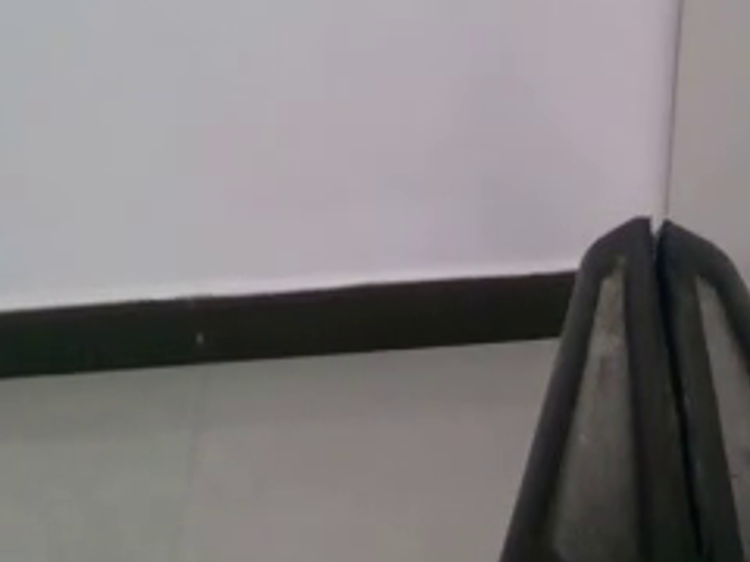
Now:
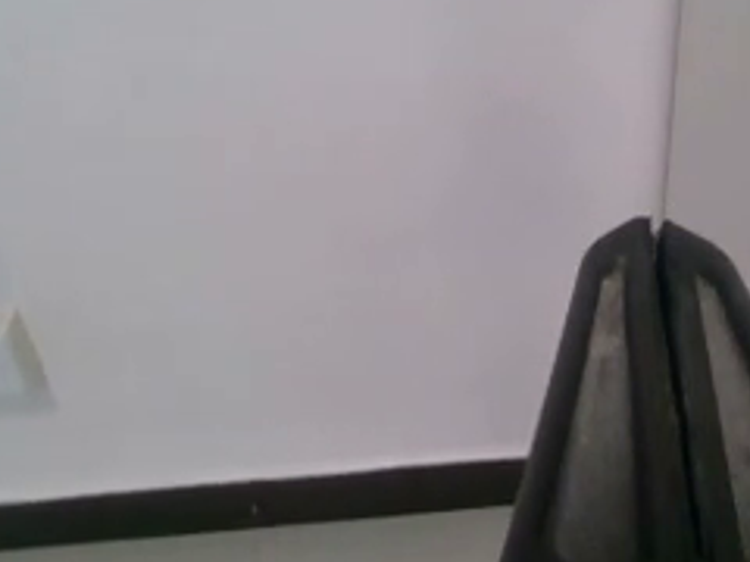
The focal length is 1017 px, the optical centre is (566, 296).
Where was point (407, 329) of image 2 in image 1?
[376, 88]
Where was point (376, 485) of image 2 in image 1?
[344, 306]
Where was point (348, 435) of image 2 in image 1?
[309, 238]
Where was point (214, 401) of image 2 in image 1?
[144, 184]
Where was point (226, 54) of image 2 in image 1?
out of view
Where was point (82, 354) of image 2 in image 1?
out of view
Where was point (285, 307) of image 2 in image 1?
[226, 51]
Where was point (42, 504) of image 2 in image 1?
out of view
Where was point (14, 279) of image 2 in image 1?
out of view
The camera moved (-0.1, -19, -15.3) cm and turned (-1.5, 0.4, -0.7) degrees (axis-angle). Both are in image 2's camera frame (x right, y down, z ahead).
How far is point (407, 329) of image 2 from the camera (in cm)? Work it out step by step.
In image 1: (376, 88)
Lens distortion: small
Corrected for the turn = (376, 88) rotated by (1.5, -0.4, 0.7) degrees = (370, 57)
Disparity in y = 57 - 329 = -272 px
Pixels from centre = 57 - 296 = -239 px
Depth = (focal length * move down - pixels from centre * move ahead) / disparity = (1017 * (-19) - (-239) * (-15.3)) / (-272) = (-19323 - 3656.7) / (-272) = -22979.7 / (-272) = 84.5 cm
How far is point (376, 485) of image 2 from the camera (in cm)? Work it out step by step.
In image 1: (344, 306)
Lens distortion: small
Corrected for the turn = (344, 306) rotated by (1.5, -0.4, 0.7) degrees = (337, 277)
Disparity in y = 277 - 485 = -208 px
Pixels from centre = 277 - 296 = -19 px
Depth = (focal length * move down - pixels from centre * move ahead) / disparity = (1017 * (-19) - (-19) * (-15.3)) / (-208) = (-19323 - 290.7) / (-208) = -19613.7 / (-208) = 94.3 cm
